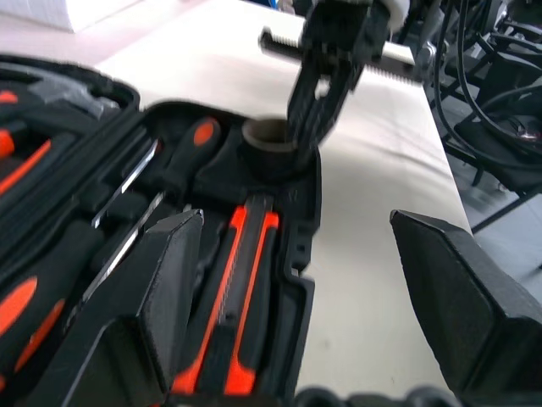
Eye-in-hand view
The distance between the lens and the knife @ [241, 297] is 15.5 centimeters.
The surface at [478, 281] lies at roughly 6.4 centimeters from the camera.
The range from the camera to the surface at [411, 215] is 9.5 centimeters.
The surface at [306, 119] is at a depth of 21.8 centimeters.
